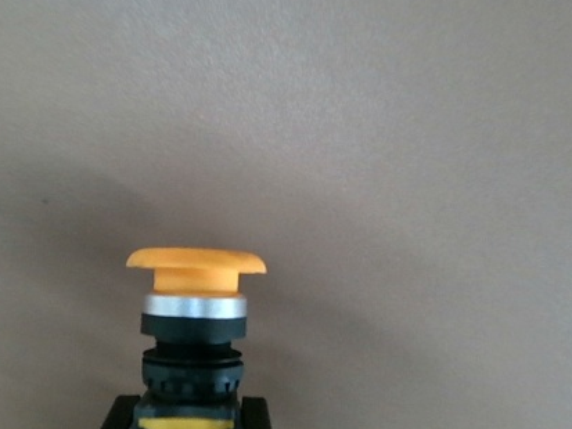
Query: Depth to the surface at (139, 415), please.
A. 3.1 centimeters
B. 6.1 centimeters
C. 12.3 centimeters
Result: C.
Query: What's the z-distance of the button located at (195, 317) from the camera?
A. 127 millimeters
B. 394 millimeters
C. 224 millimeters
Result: A.
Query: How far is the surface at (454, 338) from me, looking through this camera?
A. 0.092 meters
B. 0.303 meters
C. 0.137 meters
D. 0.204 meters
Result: D.
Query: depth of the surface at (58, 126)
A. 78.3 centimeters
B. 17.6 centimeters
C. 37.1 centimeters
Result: B.
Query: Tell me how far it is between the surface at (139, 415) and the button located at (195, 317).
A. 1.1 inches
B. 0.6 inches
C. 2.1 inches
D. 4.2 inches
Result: A.
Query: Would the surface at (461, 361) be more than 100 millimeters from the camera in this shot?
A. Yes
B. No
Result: A.
